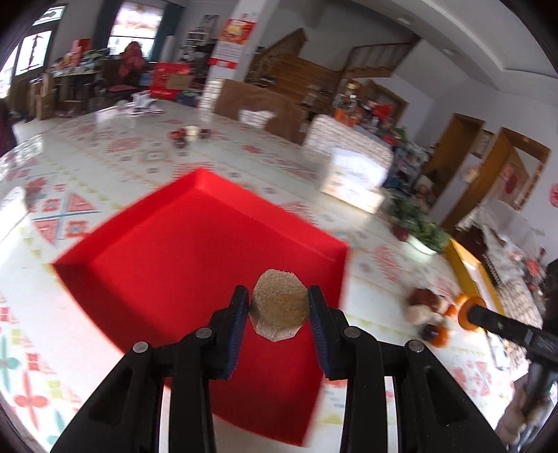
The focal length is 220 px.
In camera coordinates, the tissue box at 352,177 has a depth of 44cm.
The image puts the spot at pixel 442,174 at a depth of 282cm.
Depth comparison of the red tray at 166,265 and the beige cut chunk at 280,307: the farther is the red tray.
